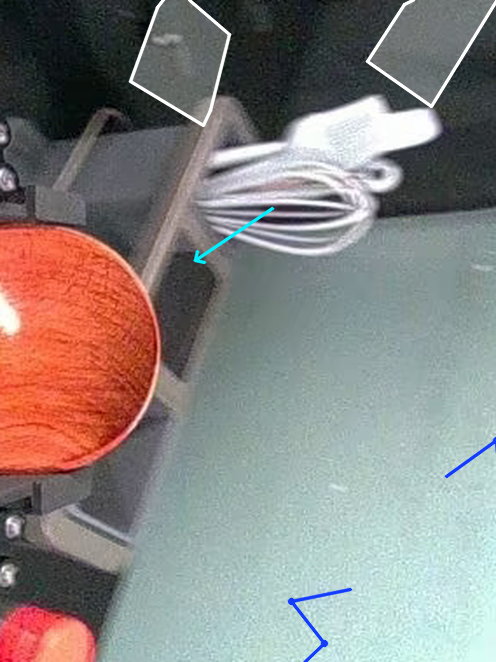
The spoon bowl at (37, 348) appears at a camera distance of 166 mm.
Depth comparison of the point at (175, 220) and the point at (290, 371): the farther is the point at (290, 371).
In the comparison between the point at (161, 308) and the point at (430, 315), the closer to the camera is the point at (161, 308).
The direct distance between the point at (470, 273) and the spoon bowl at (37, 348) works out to 826 mm.
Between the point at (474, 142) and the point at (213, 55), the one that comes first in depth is the point at (213, 55).
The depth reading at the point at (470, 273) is 909 mm.
